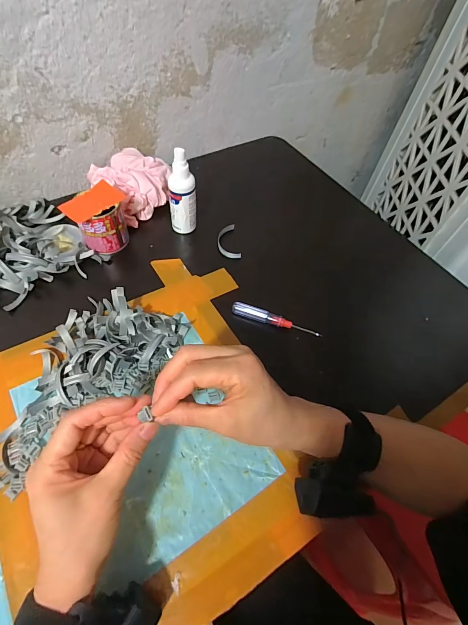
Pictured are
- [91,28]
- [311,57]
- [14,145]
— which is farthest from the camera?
[311,57]

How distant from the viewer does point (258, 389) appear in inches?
9.80

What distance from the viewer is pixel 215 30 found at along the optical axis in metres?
0.492

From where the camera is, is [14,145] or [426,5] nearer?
[14,145]

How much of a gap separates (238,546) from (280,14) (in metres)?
0.748

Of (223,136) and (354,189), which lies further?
(354,189)

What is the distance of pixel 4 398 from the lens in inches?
13.67

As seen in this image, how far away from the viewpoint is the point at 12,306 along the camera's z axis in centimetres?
41.3

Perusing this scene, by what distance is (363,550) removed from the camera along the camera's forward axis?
71.8cm

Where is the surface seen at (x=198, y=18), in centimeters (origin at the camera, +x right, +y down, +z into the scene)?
(-5.4, -43.5, 46.9)

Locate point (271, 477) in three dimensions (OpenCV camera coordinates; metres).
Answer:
(0.038, 0.170, 0.331)

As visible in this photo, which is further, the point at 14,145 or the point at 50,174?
the point at 50,174

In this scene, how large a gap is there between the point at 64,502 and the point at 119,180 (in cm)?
44.7

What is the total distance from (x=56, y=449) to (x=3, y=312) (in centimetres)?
28.1

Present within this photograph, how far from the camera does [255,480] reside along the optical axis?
329 mm

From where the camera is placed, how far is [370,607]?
2.393ft

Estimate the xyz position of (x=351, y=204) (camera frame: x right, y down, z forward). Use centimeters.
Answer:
(22.9, -21.3, 63.7)

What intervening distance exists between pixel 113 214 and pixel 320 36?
0.530 m

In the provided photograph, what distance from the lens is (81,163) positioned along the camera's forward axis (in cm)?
51.9

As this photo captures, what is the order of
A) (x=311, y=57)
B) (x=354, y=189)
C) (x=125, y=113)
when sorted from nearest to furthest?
(x=125, y=113), (x=311, y=57), (x=354, y=189)

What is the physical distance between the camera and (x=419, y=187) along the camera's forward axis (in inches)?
28.29

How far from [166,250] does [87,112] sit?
0.234 m

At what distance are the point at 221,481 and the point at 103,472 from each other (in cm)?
13.9
